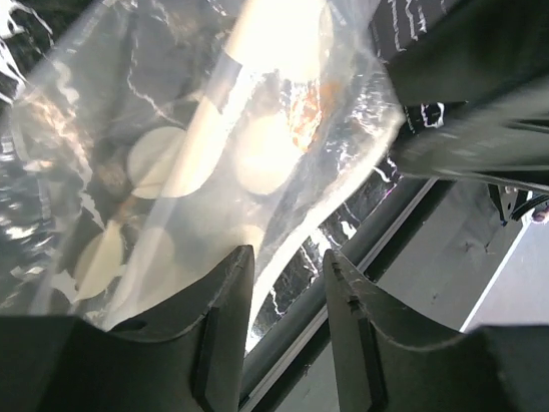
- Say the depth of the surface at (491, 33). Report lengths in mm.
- 148 mm
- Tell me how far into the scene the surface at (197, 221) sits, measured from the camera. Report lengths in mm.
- 160 mm
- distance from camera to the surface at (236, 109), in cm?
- 16.4 cm
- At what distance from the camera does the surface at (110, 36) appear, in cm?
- 13.6 cm
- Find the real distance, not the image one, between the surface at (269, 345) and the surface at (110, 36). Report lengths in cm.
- 15.8 cm
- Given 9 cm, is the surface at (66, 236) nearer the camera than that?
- No
